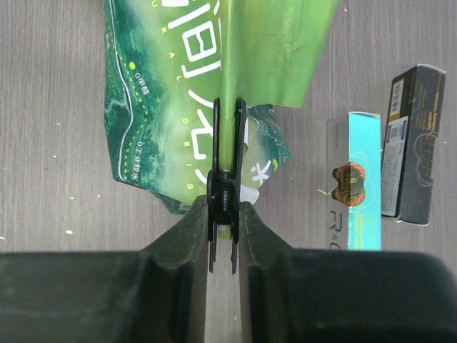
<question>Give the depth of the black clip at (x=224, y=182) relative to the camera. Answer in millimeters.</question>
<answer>It's about 142 mm away.</answer>
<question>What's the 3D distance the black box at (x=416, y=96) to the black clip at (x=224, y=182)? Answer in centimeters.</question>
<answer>About 30.5 cm, straight-line.</answer>
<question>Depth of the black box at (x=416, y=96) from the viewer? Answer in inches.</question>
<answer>Looks like 12.9 in.</answer>
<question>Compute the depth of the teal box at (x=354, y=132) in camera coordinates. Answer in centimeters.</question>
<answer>Estimated at 30.8 cm.</answer>
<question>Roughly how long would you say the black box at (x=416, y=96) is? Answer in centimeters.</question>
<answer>My estimate is 18.5 cm.</answer>
